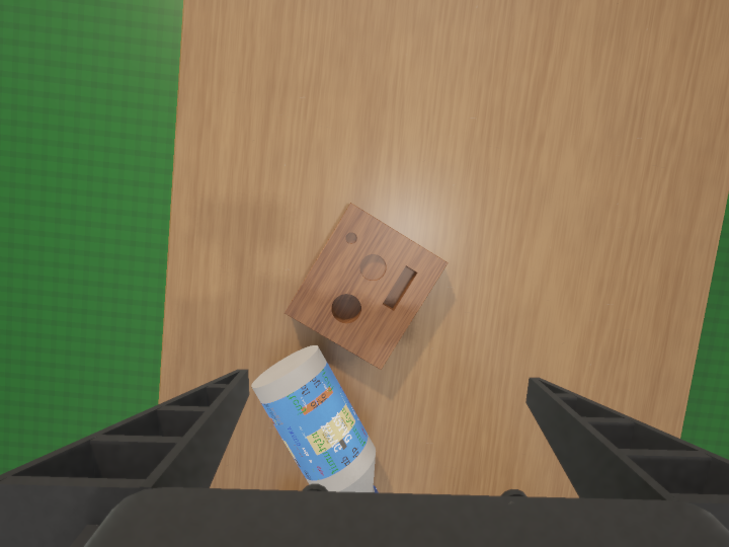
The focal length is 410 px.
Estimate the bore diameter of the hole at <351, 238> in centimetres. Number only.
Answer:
1.0
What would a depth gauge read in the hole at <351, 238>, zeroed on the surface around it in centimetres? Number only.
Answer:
0.5
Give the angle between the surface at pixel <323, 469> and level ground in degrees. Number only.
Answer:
10
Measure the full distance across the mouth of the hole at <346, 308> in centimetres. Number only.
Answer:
2.6
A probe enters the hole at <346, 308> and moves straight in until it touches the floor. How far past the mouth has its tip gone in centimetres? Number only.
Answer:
1.9
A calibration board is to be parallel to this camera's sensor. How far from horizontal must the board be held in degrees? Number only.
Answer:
6
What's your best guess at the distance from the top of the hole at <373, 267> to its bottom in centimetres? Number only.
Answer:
0.5
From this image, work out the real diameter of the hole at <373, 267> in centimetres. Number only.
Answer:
2.3
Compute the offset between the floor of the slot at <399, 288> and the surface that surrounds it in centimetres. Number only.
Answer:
1.3
